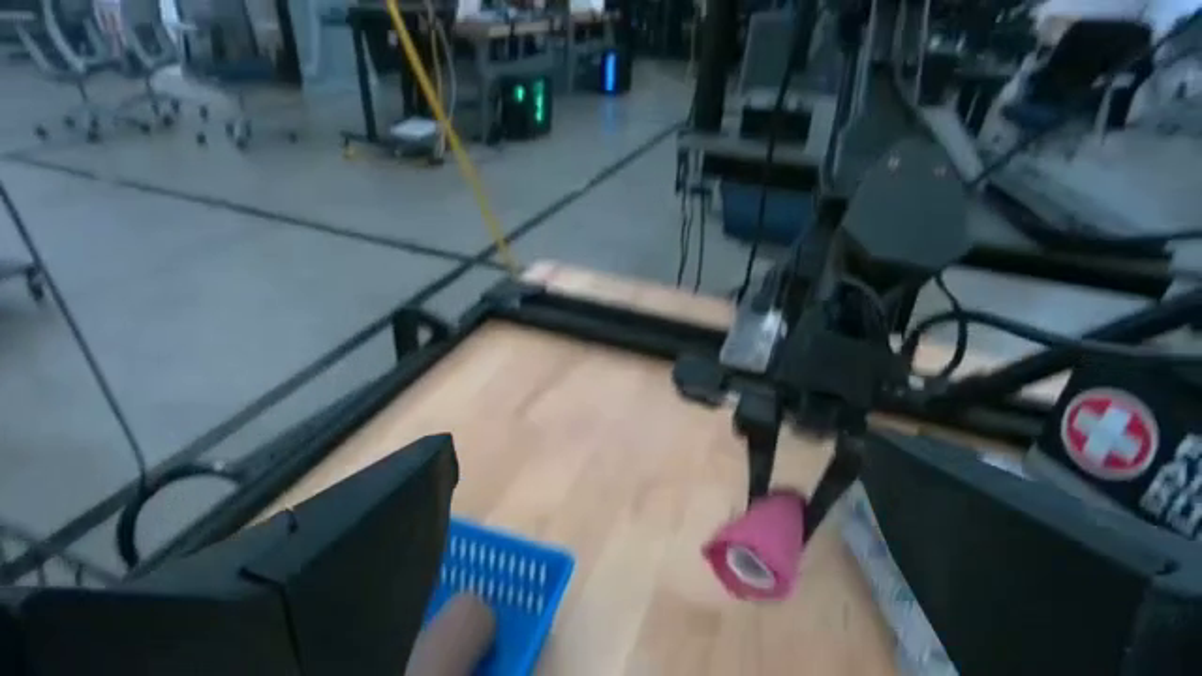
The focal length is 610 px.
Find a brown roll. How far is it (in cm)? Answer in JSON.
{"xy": [453, 645], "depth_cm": 33.5}
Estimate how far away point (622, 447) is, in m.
0.542
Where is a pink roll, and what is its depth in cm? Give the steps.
Position in the image: (754, 551)
Endpoints: (723, 585), (802, 525)
Span in pixels = sqrt((802 - 723)^2 + (585 - 525)^2) = 99 px
Real span: about 5.4 cm
Depth = focal length * real span / span in pixels = 610 * 5.4 / 99 = 33.3 cm
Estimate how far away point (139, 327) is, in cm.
224.8
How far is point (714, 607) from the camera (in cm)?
40.9
